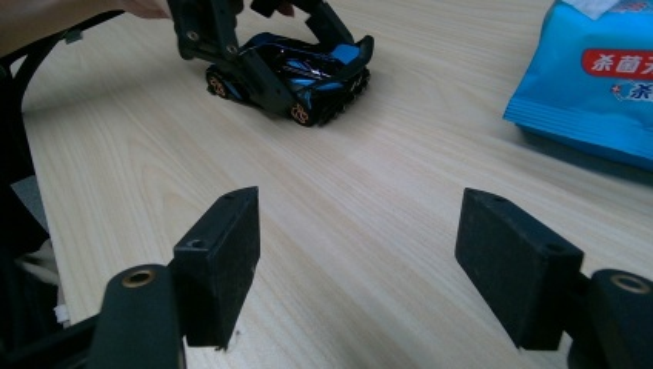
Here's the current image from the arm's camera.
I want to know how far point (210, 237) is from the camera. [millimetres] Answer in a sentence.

From the lens, point (210, 237) is about 70 millimetres away.

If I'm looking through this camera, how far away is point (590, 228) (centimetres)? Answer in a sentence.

From where the picture was taken, point (590, 228) is about 14.1 centimetres away.

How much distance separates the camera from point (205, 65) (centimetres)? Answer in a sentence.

Looking through the camera, point (205, 65) is about 32.7 centimetres away.

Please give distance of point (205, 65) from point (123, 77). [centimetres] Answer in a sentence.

The direct distance between point (205, 65) and point (123, 77) works out to 9.3 centimetres.

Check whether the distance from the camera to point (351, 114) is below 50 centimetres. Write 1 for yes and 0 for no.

1

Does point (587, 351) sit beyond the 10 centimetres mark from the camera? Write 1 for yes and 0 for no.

0

